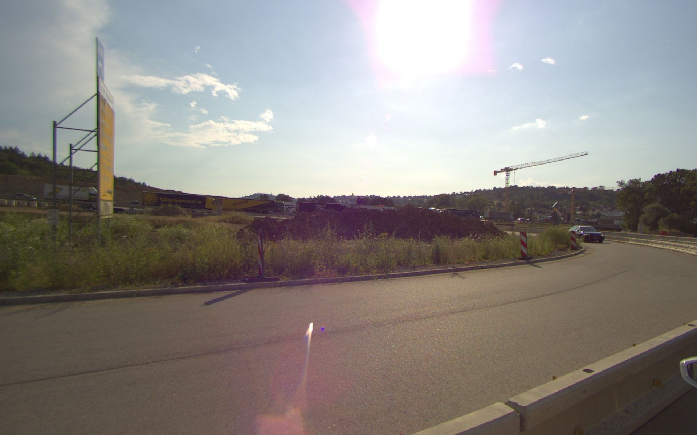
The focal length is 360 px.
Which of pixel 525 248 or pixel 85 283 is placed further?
pixel 525 248

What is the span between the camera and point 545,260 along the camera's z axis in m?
15.3

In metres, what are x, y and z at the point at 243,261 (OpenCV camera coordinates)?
(-2.88, 1.08, 9.57)

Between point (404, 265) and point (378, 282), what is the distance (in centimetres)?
295

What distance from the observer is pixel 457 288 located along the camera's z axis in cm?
839

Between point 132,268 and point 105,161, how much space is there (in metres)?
3.72

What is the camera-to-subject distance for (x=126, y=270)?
7.96m

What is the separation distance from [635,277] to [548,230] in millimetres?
17298

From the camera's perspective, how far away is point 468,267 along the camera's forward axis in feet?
41.0

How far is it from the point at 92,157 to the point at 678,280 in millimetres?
15987

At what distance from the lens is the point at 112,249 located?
27.2 feet

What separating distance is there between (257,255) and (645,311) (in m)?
7.94

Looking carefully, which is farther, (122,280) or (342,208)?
(342,208)

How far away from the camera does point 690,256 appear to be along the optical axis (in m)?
17.6

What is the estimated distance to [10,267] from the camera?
709cm

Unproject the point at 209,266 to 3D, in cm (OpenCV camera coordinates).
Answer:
(-353, 112, 890)

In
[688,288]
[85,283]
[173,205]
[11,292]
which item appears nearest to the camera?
[11,292]

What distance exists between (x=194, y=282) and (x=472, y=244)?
1382 cm

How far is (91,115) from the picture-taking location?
898 cm

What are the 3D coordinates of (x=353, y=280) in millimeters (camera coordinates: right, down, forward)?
(65, 1516, 9383)

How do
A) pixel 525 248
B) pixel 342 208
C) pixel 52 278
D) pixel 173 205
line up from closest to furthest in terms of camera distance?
pixel 52 278, pixel 525 248, pixel 342 208, pixel 173 205

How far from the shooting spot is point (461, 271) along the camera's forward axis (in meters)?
11.5

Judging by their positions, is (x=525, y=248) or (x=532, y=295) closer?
(x=532, y=295)
